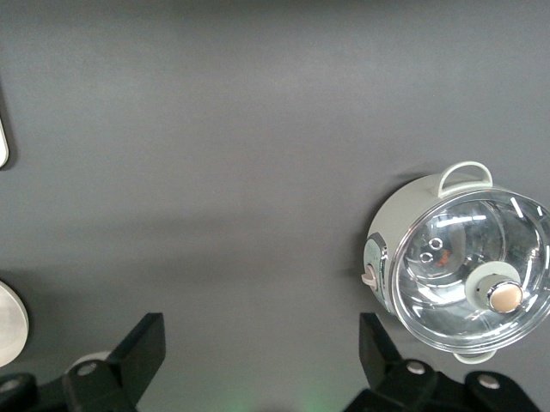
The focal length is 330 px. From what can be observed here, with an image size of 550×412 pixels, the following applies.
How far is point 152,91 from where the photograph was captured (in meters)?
0.509

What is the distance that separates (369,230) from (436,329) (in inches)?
6.75

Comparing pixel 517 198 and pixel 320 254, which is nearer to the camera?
pixel 517 198

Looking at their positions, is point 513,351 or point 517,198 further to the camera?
point 513,351

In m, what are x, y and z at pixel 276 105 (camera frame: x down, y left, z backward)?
(-0.159, 0.001, -0.517)

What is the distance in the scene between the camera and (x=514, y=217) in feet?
1.501

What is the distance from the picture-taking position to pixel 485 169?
0.438 meters

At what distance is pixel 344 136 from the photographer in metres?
0.530

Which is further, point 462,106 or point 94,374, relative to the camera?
point 462,106

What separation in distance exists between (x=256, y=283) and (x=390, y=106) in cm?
37.2

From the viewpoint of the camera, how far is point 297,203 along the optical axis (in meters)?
0.557

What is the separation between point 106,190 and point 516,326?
0.657m

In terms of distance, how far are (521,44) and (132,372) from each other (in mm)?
646

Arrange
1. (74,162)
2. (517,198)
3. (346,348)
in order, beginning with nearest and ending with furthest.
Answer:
(517,198), (74,162), (346,348)

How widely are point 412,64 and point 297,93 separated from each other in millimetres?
181

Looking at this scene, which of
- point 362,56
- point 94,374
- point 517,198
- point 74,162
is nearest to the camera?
point 94,374

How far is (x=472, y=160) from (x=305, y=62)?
316 millimetres

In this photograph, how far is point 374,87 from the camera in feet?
1.679

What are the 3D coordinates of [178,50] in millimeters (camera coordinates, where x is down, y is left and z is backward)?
(-236, 148, -495)

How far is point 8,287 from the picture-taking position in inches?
22.65

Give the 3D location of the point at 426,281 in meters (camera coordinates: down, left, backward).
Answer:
(0.113, -0.225, -0.499)

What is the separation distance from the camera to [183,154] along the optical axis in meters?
0.533

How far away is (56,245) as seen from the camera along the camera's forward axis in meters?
0.570
